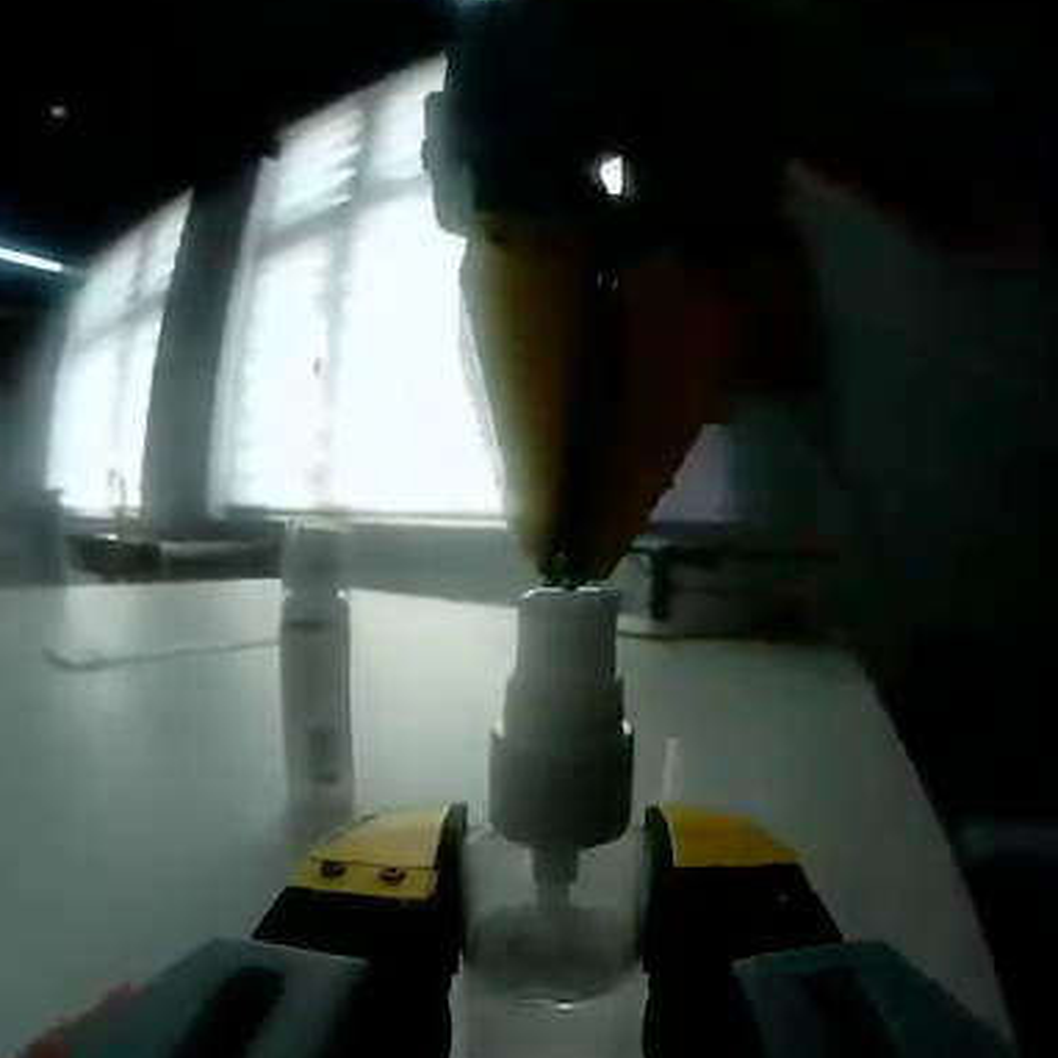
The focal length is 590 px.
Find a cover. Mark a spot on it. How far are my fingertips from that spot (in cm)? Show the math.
Where the fingertips would meet: pixel (513, 778), depth ≈ 12.4 cm
Cover: pixel (563, 746), depth ≈ 8.1 cm
Forward = object depth − fingertip depth = 8.1 − 12.4 = -4.3 cm
Right of the fingertips ≈ 0.8 cm
Down from the fingertips ≈ -2.2 cm
Total distance = √(forward² + right² + down²) = √((-4.3)² + 0.8² + (-2.2)²) = 4.9 cm
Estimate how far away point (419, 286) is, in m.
1.719
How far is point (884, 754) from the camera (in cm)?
28.0
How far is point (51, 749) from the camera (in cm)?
21.9
